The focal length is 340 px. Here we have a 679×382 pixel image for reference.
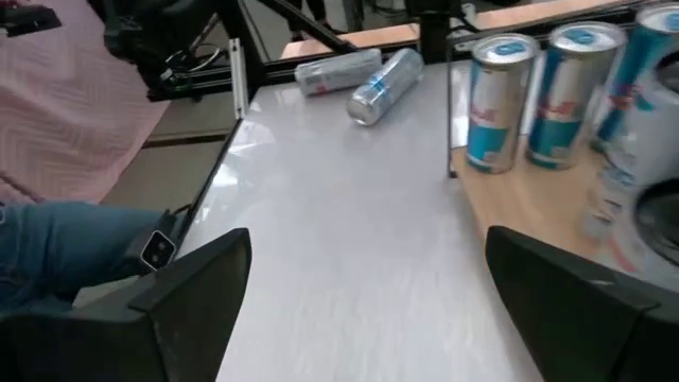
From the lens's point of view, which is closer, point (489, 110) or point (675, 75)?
point (675, 75)

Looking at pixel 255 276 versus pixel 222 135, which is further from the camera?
pixel 222 135

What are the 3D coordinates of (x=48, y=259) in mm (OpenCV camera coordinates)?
(-555, 131, 659)

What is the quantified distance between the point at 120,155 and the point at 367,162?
2.106 metres

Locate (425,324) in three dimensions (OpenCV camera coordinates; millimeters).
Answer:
(87, 128, 333)

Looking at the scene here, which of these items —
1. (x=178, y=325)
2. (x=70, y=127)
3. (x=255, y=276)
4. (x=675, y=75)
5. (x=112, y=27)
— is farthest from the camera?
(x=70, y=127)

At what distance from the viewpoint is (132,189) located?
1.889 metres

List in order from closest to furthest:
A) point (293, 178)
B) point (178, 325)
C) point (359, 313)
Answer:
point (178, 325) < point (359, 313) < point (293, 178)

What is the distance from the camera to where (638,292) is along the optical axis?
6.5 cm

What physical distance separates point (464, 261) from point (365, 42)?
1.864ft

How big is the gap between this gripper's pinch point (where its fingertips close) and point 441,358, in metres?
0.254

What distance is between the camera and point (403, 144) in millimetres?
513

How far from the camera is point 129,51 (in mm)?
696

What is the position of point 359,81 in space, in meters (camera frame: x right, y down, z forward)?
(0.041, -0.198, 0.622)

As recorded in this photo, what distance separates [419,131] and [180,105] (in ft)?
7.675

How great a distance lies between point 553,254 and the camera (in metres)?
0.083

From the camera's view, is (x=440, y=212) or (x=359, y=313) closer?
(x=359, y=313)

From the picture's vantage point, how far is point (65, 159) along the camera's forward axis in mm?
1806

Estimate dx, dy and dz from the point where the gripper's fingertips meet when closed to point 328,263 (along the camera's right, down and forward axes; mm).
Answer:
(-20, 66, 296)

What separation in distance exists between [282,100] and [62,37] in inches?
76.15

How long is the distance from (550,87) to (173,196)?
177.5cm

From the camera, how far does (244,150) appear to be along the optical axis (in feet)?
1.948

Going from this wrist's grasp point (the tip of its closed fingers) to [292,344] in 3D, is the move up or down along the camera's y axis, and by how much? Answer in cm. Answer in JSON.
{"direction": "down", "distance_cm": 13.6}

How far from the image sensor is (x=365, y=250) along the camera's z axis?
1.328ft

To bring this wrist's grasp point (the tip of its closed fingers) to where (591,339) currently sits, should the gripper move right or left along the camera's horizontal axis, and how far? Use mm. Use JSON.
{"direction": "right", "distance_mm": 42}

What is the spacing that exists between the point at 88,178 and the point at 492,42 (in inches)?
86.77

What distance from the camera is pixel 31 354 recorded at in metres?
0.038
